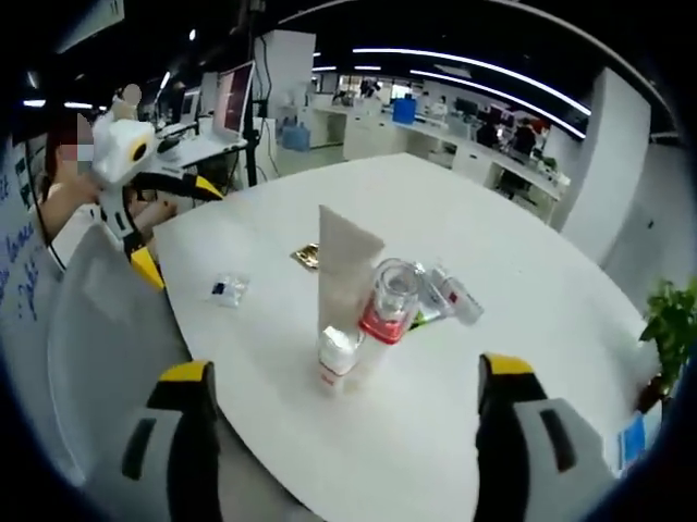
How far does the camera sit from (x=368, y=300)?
170mm

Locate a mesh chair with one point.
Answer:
(98, 326)

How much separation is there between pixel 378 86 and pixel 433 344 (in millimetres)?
5749

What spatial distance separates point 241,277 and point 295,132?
3453 mm

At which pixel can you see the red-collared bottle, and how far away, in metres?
(387, 310), 0.153 metres

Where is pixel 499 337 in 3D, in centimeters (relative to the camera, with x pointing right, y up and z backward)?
(25.2, -12.9, -29.8)

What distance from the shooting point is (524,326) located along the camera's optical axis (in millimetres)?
314

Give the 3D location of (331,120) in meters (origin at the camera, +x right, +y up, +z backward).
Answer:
(-0.239, 2.318, -3.303)

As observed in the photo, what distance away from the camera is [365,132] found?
2.567m

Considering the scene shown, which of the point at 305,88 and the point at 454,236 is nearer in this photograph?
the point at 454,236

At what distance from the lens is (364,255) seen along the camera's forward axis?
15.3cm

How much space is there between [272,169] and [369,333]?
2270mm

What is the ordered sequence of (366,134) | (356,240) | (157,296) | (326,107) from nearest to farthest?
(356,240) → (157,296) → (366,134) → (326,107)

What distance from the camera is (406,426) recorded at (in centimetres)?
20.2

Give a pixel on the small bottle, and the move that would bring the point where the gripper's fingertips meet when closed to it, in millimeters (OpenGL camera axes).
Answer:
(335, 359), offset (-19, -23, -38)

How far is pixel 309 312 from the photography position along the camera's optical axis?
1.035 feet

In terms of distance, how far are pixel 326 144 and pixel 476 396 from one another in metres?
3.971

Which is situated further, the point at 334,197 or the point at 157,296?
the point at 334,197

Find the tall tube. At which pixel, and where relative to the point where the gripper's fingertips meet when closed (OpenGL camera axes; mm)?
[343,266], offset (-13, 50, -41)

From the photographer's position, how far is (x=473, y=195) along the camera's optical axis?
764mm

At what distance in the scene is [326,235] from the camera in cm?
17.1
